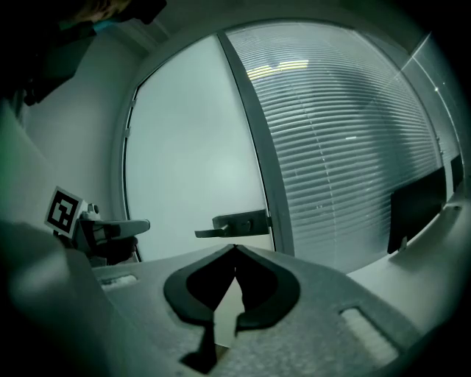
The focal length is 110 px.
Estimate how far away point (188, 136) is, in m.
0.420
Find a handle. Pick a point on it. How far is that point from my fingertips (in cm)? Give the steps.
Where the fingertips would meet: pixel (229, 239), depth: about 10.7 cm
Handle: pixel (235, 223), depth: about 34.3 cm
Ahead = object depth - fingertip depth = 34.3 - 10.7 = 23.6 cm
Right of the fingertips: about 0.3 cm
Down from the fingertips: about 6.3 cm
Straight-line distance = sqrt(ahead^2 + right^2 + down^2) = sqrt(23.6^2 + 0.3^2 + 6.3^2) = 24.4 cm
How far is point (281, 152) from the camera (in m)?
0.324
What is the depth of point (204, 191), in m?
0.397
